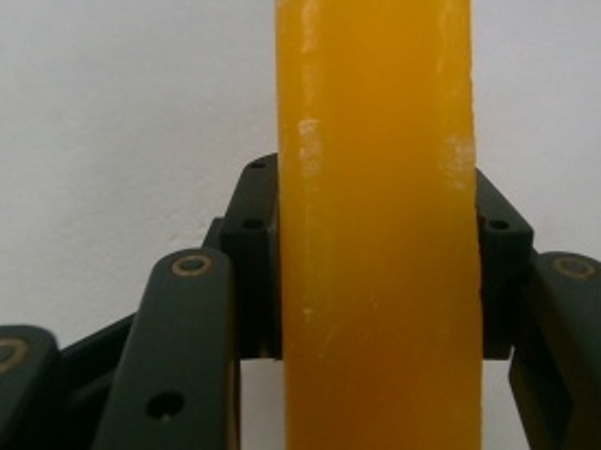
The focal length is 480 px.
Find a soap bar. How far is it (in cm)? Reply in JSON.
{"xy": [376, 228], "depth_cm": 7.7}
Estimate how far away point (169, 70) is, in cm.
15.2
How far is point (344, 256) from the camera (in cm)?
7.7
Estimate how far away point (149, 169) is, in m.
0.15
